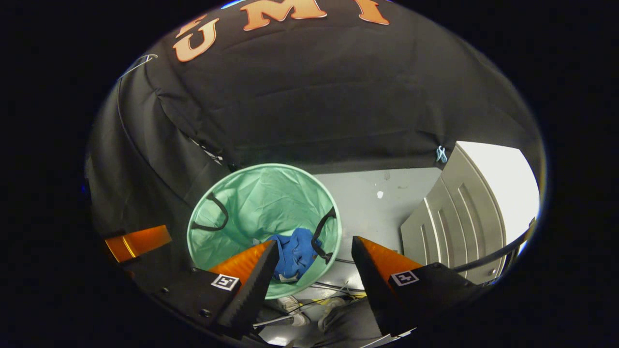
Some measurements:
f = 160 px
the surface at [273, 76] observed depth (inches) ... 22.6
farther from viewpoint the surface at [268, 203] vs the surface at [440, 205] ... surface at [268, 203]
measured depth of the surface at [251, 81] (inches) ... 23.0
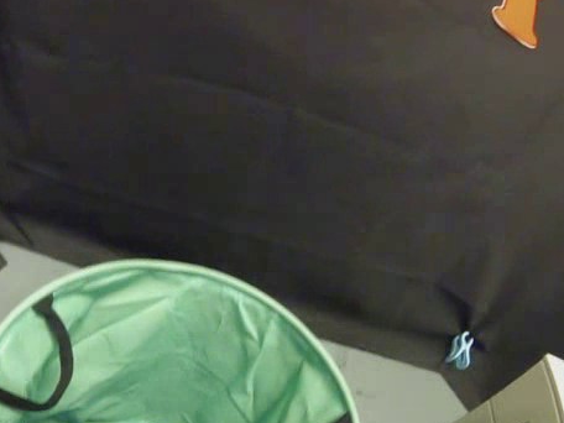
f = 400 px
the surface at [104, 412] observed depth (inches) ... 20.4
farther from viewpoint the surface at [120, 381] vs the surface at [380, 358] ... surface at [380, 358]
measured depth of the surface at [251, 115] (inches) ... 32.2
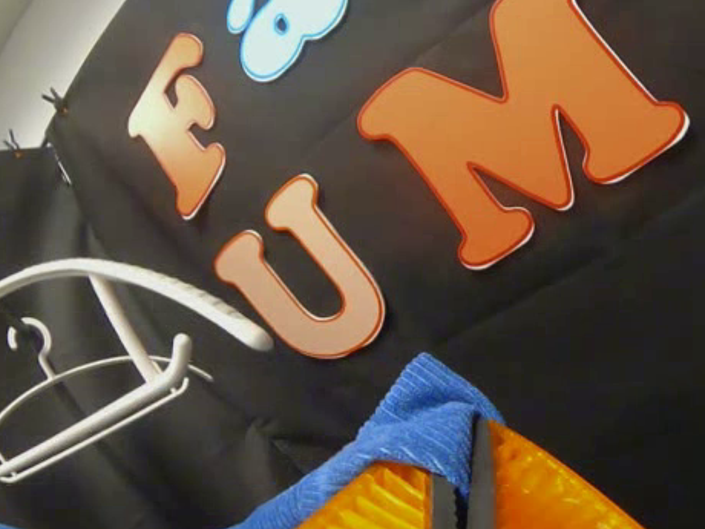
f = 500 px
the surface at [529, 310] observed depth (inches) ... 26.7
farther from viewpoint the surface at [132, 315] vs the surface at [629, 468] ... surface at [132, 315]
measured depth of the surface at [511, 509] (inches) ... 3.7
